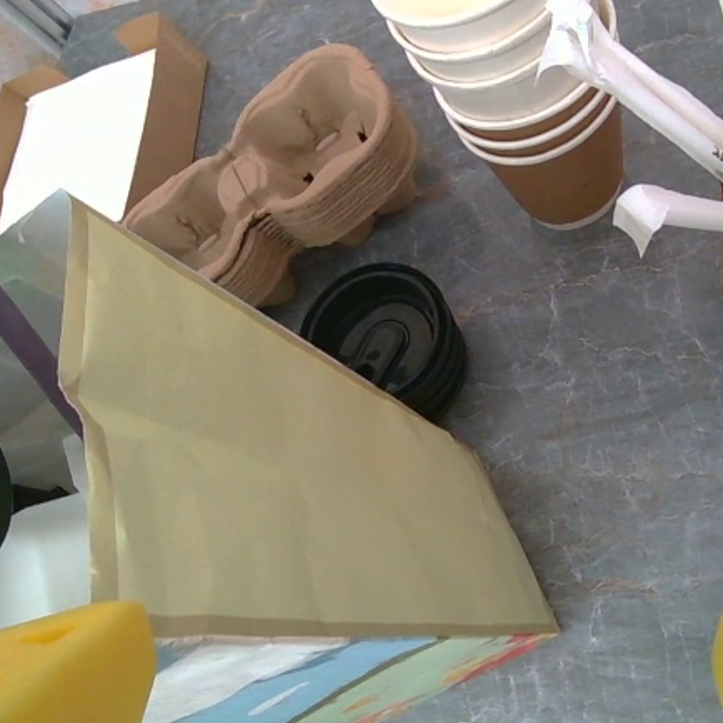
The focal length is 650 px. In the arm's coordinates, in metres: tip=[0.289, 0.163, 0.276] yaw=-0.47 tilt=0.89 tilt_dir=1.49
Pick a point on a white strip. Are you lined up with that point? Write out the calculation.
White strip: pixel (647, 207)
Spot straight below the gripper: (656, 621)
Gap right in the image ≈ 0.031 m
Gap up in the image ≈ 0.112 m
Image right, in the arm's axes = (cos(yaw), sin(yaw)) = (cos(-0.47), sin(-0.47)) = (0.892, -0.453)
Image up, in the arm's axes = (-sin(yaw), cos(yaw)) = (0.453, 0.892)
Move = gap right × image right + gap up × image up = 0.031 × (0.892, -0.453) + 0.112 × (0.453, 0.892) = (0.078, 0.086) m
New position = tip + move = (0.289, 0.163) + (0.078, 0.086) = (0.367, 0.249) m
Length of the move = √(0.078² + 0.086²) = 0.116 m
Lined up (within 0.02 m)? 0.116 ≥ 0.02, so no
